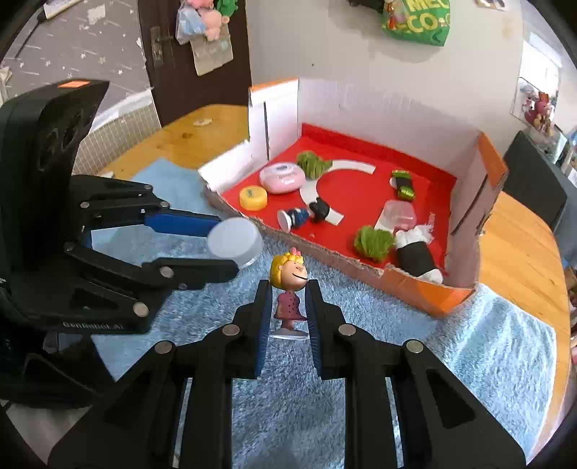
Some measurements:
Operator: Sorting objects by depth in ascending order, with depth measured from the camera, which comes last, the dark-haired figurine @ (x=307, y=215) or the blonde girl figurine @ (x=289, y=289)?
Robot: The dark-haired figurine.
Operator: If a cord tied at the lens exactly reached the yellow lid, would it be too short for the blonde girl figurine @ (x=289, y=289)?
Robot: No.
